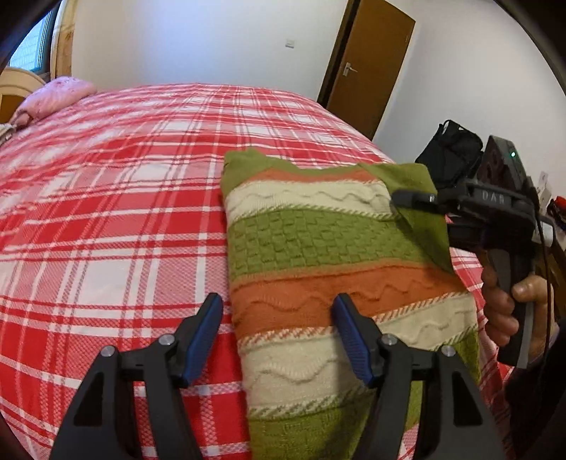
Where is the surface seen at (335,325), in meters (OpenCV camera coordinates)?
(0.033, 0.047, 0.112)

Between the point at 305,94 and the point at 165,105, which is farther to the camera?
the point at 305,94

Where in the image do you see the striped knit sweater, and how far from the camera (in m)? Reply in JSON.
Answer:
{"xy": [318, 269], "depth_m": 0.135}

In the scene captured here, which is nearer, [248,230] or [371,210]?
[248,230]

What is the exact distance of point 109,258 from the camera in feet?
0.468

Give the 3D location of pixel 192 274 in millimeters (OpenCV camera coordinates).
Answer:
(-65, 26, 156)

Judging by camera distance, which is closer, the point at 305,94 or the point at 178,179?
the point at 178,179

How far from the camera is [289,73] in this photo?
5.438ft

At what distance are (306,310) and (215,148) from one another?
0.948ft

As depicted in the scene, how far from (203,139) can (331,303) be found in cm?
32.6

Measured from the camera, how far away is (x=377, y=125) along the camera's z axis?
2.206 metres

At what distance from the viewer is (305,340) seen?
4.13 inches

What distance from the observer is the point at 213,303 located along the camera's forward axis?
0.110m

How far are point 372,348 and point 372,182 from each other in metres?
0.188

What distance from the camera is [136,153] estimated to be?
0.850 ft

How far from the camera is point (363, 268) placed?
0.465 ft

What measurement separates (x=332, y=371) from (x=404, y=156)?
100.53 inches

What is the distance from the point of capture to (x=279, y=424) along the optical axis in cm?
7.7
